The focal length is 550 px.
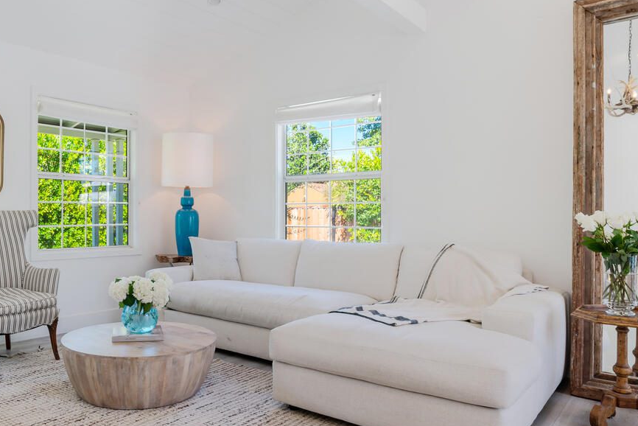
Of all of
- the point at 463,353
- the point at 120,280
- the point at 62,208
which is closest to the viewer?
the point at 463,353

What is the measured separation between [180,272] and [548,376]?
2.76 m

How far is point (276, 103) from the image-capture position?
194 inches

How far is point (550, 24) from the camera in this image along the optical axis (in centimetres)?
372

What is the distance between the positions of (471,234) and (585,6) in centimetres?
151

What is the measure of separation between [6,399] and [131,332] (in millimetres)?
748

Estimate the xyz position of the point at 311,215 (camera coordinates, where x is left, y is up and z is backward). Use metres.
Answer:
(0.09, -0.02, -4.88)

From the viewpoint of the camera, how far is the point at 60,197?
446 centimetres

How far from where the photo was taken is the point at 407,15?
13.0 ft

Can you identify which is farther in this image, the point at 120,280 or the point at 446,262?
the point at 446,262

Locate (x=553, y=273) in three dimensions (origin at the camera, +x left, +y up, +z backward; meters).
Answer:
(-1.42, -0.37, -3.67)

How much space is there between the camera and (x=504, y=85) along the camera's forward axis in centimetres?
387

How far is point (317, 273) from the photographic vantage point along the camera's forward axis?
13.8ft

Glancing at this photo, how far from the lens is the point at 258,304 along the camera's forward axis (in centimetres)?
363

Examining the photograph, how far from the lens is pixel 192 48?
194 inches

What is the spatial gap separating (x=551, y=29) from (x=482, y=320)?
2.00 meters

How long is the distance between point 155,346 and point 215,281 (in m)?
1.48

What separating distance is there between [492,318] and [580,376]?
0.94 metres

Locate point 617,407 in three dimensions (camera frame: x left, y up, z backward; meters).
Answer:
(-1.45, -0.97, -2.97)

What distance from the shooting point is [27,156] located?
414 cm

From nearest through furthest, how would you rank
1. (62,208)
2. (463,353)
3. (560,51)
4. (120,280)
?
(463,353) → (120,280) → (560,51) → (62,208)

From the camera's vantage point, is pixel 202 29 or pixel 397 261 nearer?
pixel 397 261
